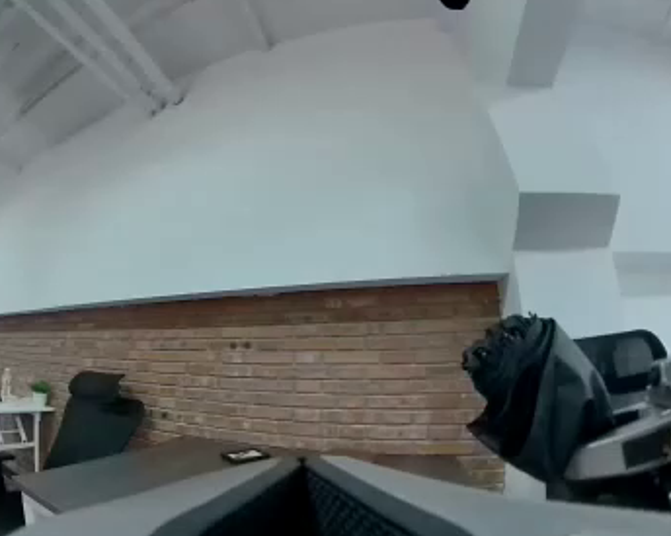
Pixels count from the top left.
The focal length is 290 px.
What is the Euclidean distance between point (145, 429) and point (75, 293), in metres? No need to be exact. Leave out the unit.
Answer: 0.93
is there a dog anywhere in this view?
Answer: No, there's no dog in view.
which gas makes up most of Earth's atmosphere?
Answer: nitrogen
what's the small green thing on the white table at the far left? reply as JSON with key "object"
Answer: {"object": "potted plant"}
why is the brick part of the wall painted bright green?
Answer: It's not green, the bricks are brown.
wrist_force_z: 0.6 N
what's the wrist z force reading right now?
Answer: The wrist z force reads 0.6 N.
